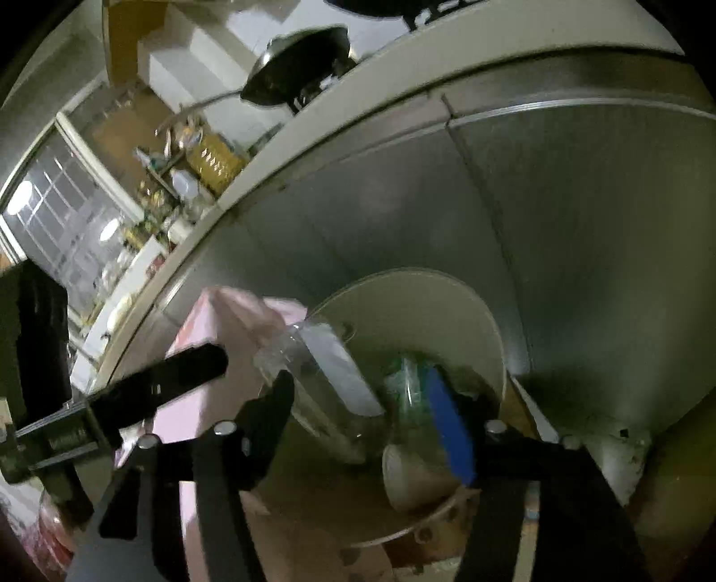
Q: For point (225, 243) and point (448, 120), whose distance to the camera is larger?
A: point (225, 243)
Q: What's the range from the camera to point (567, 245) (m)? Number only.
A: 0.205
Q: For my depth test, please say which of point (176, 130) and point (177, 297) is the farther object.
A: point (176, 130)
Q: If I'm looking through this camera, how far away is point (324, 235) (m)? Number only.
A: 0.518
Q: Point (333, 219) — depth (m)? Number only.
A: 0.447
